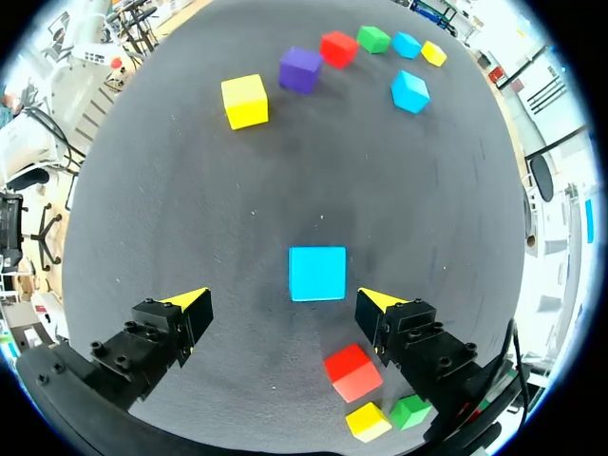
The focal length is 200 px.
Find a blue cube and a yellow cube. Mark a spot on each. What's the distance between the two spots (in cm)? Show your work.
Blue cube: pixel (317, 268), depth ~ 10.5 cm
Yellow cube: pixel (243, 94), depth ~ 11.8 cm
Gap in the image plane ~ 12.4 cm
Depth gap = 11.8 - 10.5 = 1.3 cm
Total distance = sqrt(gap in the image plane**2 + depth gap**2) = sqrt(12.4**2 + 1.3**2) = 12.5 cm
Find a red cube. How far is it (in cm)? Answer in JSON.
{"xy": [336, 57], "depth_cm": 15.2}
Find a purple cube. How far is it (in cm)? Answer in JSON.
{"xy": [300, 64], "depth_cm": 12.6}
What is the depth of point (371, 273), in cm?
13.8
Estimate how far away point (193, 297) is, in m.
0.084
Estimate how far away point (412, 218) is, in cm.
14.6
